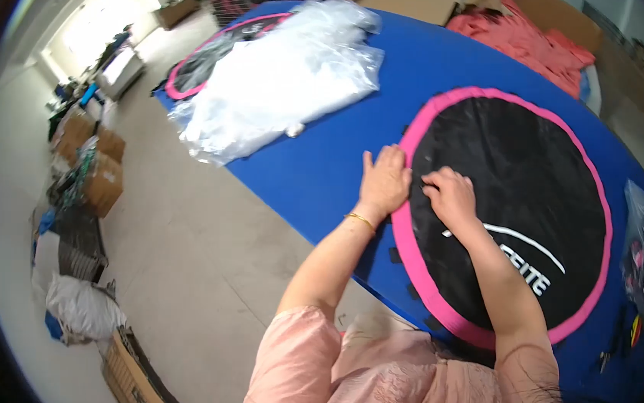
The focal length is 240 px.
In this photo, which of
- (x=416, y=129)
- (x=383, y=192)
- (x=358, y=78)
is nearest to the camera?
(x=383, y=192)

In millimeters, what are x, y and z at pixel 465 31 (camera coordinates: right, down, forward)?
(900, -1091, 1013)

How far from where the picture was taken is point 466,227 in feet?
1.172

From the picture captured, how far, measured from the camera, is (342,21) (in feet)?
2.230

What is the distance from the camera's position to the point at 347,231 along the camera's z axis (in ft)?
1.328

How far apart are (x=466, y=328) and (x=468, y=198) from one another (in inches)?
10.30

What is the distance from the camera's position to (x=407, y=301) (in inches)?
15.95

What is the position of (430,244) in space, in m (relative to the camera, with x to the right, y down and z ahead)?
(0.216, 0.088, 0.433)

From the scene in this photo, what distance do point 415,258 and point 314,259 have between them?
0.203m

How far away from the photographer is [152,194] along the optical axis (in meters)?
1.552

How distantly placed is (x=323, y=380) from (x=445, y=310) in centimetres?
27.7

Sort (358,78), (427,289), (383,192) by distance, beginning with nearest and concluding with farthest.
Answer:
1. (427,289)
2. (383,192)
3. (358,78)

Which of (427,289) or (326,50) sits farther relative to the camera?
(326,50)

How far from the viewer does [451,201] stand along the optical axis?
381 mm

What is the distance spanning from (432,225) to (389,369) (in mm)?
307

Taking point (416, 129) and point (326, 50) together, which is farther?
point (326, 50)

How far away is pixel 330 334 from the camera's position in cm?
27.9

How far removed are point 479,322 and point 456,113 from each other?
0.524 metres

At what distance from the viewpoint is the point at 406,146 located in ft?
1.725

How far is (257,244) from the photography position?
3.639 feet

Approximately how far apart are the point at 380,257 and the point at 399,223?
79 mm

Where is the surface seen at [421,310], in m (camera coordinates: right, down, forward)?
(0.185, 0.210, 0.386)
